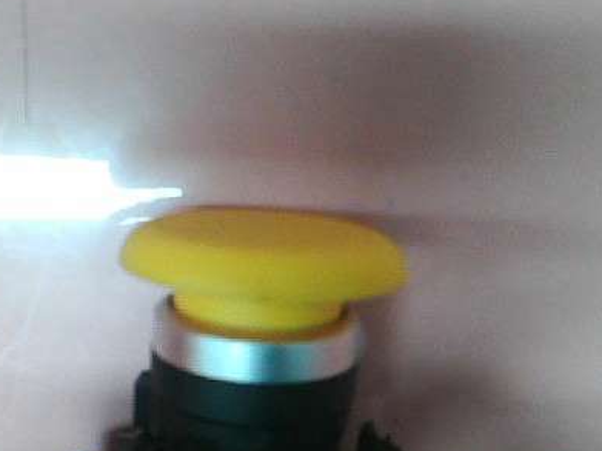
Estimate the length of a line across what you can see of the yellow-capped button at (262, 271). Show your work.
Physical size ≈ 3.9 cm
Opposite edges: (121, 264), (404, 279)
Size in the image = √((404 - 121)² + (279 - 264)²) = 283 px
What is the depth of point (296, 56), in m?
0.119
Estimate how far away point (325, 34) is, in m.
0.119
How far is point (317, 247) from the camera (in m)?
0.097
